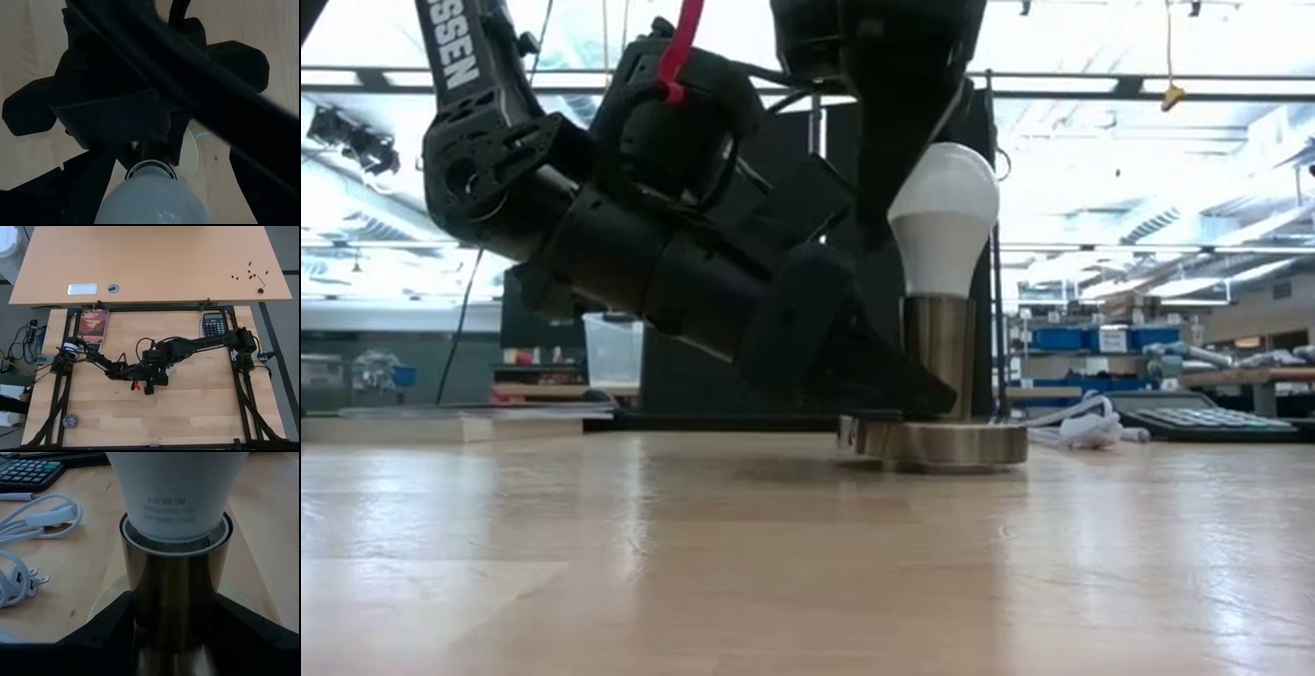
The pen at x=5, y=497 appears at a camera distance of 12.4 in.
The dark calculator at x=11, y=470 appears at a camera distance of 13.8 in.
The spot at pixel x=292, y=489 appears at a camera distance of 9.8 in.
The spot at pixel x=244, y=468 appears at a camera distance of 12.3 in.
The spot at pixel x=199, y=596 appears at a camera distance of 2.9 in.
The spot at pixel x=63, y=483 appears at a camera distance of 13.6 in.
